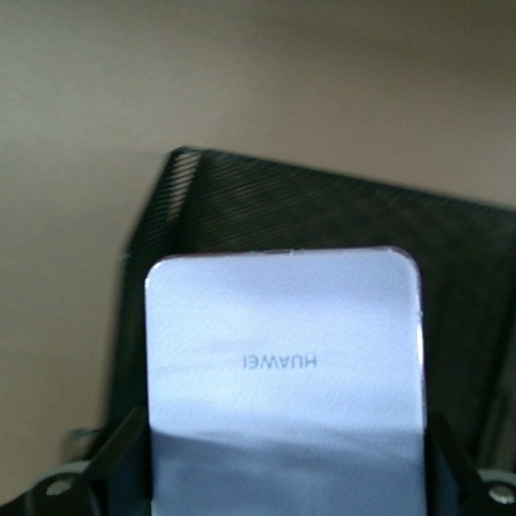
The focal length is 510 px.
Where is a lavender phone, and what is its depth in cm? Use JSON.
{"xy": [284, 386], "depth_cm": 13.0}
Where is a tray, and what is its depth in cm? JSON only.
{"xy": [482, 283], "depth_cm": 36.3}
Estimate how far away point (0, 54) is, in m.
0.321
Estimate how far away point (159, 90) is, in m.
0.330
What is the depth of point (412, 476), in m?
0.129
